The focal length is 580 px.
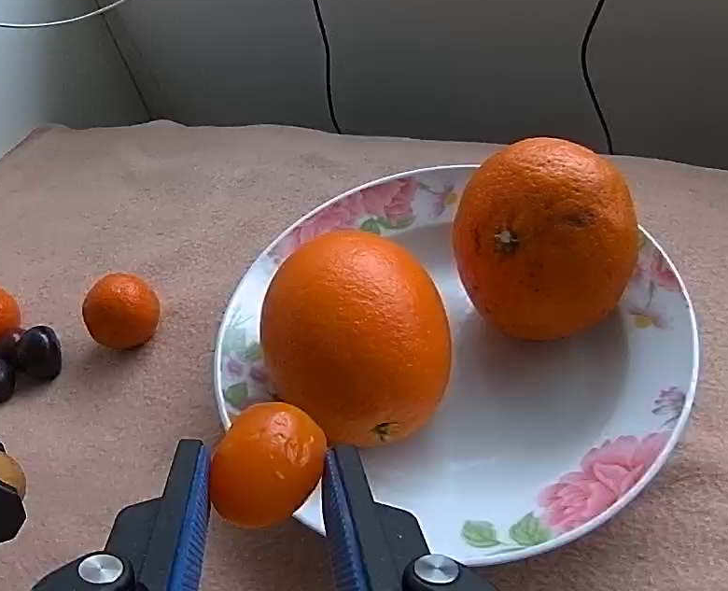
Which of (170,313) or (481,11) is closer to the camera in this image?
(170,313)

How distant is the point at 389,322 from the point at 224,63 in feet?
1.481

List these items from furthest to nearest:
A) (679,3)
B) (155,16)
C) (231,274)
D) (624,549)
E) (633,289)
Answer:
(155,16), (679,3), (231,274), (633,289), (624,549)

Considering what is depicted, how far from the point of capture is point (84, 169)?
1.326ft

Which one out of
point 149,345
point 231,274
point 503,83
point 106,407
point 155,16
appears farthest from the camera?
point 155,16

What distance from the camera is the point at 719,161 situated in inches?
15.37

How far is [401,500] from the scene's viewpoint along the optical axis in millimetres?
174

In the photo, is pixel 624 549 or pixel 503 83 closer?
pixel 624 549

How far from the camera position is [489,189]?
0.197 m

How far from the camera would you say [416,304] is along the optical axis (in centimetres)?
17.4

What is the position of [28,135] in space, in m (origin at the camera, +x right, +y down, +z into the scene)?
(-0.326, -0.164, 0.484)

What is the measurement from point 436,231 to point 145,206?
0.197 metres

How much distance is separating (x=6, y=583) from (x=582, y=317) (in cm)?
24.1

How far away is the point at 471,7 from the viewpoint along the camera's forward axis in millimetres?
393

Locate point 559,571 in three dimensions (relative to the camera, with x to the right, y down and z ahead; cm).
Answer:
(6.6, 8.6, 16.1)

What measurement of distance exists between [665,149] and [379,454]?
364mm

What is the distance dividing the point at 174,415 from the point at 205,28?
418 millimetres

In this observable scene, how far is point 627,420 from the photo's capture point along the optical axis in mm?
172

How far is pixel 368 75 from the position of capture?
18.52 inches

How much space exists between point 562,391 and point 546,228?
6.0 centimetres

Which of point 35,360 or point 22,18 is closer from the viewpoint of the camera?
point 35,360

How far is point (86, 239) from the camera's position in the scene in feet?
1.103

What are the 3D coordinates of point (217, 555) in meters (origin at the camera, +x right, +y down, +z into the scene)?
(-0.048, 0.091, 0.180)
